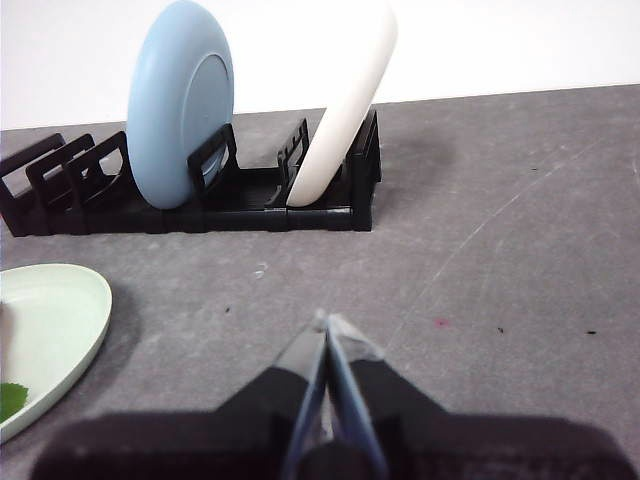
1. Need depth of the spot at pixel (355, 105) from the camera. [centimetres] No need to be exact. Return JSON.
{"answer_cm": 34}
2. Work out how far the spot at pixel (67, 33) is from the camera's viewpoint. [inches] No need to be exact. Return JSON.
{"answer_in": 31}
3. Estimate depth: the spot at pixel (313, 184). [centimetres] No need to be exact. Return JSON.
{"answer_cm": 40}
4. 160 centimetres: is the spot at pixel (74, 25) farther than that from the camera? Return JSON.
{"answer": false}
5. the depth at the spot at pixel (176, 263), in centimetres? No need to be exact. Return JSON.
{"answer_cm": 42}
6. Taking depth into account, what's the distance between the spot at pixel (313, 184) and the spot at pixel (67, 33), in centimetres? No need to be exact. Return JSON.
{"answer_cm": 66}
